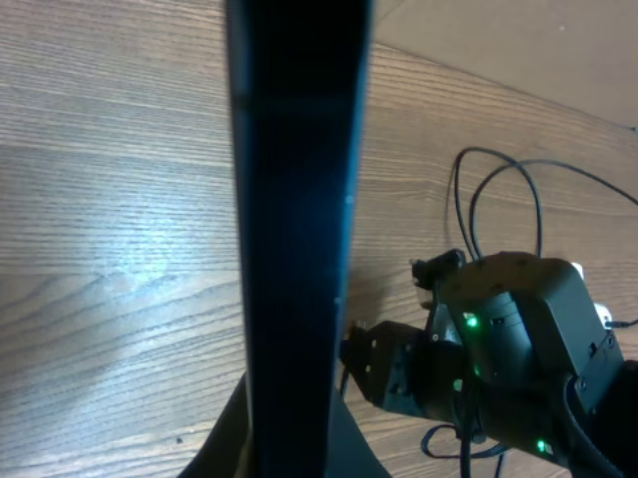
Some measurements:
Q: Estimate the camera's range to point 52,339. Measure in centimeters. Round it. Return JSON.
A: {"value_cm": 28}
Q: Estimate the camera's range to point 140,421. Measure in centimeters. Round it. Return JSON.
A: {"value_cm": 31}
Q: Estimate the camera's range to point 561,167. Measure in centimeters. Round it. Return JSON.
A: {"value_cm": 70}
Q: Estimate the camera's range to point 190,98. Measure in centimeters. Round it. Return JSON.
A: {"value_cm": 36}
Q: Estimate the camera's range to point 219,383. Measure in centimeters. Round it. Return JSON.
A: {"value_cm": 35}
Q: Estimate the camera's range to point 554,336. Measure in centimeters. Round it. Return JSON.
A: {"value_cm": 23}
